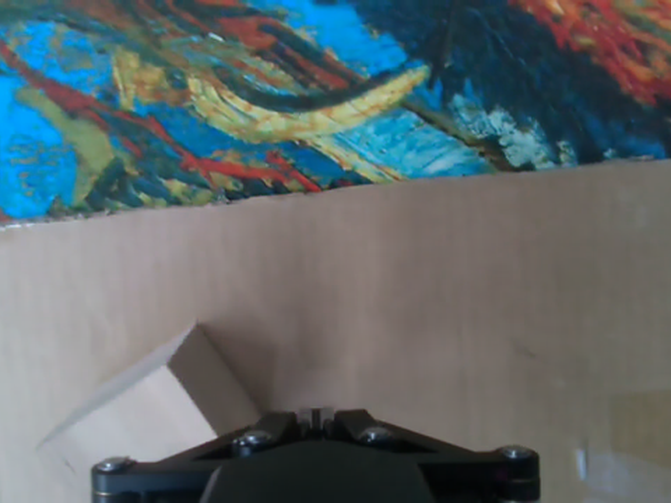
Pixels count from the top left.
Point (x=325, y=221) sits 284 mm from the camera.
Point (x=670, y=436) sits 305 mm from the camera.
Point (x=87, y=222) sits 281 mm from the camera.
